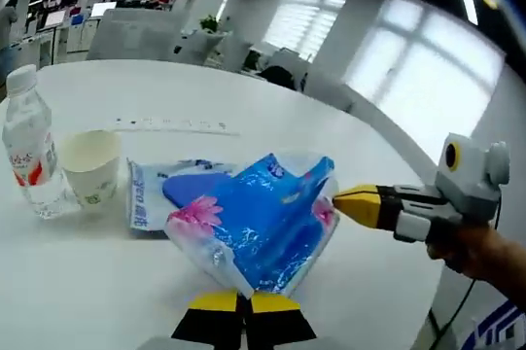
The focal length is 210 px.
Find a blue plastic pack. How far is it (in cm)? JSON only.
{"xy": [256, 232], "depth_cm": 12.5}
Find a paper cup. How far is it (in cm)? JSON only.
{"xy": [96, 183], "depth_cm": 18.9}
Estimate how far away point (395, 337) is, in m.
0.211
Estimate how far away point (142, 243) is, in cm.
21.0
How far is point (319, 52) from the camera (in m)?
2.527
